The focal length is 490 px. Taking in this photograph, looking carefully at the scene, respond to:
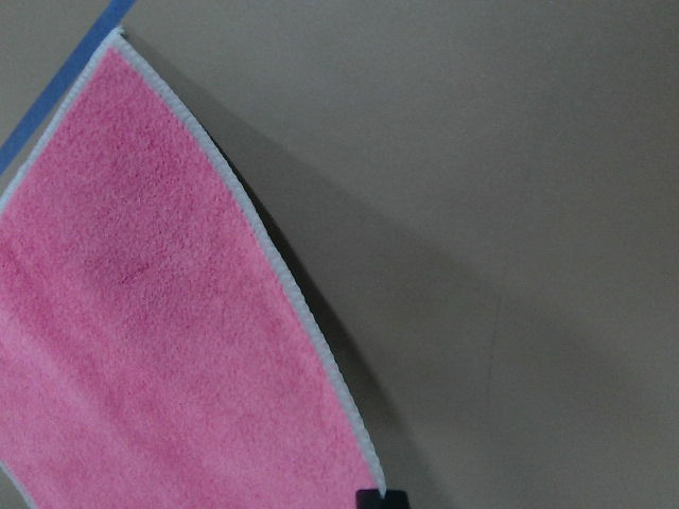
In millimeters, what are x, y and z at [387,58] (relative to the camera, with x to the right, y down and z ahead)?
(20, -80, 202)

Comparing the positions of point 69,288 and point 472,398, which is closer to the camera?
point 472,398

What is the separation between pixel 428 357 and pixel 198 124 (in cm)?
14.7

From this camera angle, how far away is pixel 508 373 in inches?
8.05

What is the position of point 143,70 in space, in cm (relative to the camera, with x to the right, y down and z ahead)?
(-9.1, -8.5, 22.7)

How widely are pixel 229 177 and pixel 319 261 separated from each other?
0.055 m

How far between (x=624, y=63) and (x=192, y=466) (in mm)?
259

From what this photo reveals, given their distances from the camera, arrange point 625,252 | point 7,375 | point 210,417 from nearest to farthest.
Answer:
1. point 625,252
2. point 210,417
3. point 7,375

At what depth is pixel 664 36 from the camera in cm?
17.4

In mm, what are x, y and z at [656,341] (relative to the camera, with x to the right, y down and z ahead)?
(121, 34, 187)

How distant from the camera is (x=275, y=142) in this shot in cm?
22.0

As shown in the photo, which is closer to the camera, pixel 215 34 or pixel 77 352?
pixel 215 34

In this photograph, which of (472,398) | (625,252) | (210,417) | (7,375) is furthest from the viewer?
(7,375)

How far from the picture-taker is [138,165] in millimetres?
229

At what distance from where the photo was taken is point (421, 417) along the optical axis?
21.7 centimetres

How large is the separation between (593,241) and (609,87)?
0.057 metres

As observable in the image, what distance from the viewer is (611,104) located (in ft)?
0.595

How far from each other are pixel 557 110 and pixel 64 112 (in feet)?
0.740

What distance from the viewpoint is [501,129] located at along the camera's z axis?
194 mm

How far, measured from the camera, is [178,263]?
0.228 metres

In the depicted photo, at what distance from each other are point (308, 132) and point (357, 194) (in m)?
0.035

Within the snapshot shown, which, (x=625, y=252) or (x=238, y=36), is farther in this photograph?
(x=238, y=36)

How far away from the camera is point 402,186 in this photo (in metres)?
0.207
